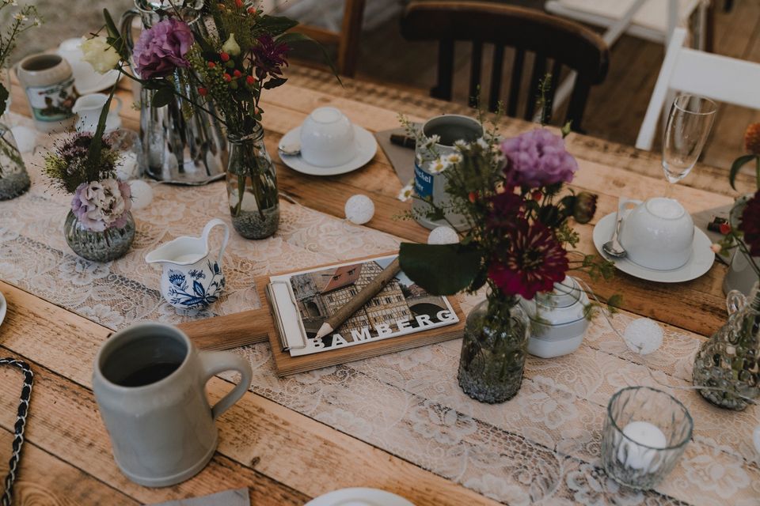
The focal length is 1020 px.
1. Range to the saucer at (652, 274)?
It's 116.4cm away.
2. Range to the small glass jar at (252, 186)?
It's 119.7cm away.
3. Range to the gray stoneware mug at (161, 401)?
It's 89.3cm away.
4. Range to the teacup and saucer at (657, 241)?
It's 115.0cm away.
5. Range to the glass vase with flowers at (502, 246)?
It's 87.0cm away.
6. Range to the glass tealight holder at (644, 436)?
It's 94.8cm away.
